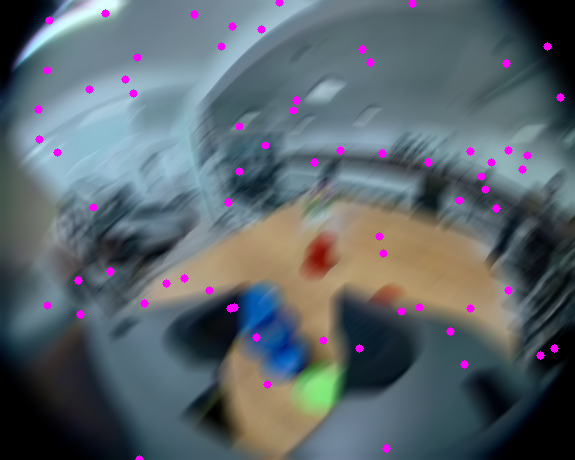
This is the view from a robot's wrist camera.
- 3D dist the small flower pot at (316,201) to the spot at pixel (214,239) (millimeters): 1912
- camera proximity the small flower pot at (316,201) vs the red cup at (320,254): red cup
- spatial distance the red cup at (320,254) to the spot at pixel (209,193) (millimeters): 2480
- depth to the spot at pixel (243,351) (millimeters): 187
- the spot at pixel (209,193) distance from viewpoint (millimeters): 2192
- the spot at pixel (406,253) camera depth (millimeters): 338
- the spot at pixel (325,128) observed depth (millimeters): 4838
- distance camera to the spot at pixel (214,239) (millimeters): 1900
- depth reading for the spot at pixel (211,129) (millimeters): 3603
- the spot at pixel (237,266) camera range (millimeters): 370
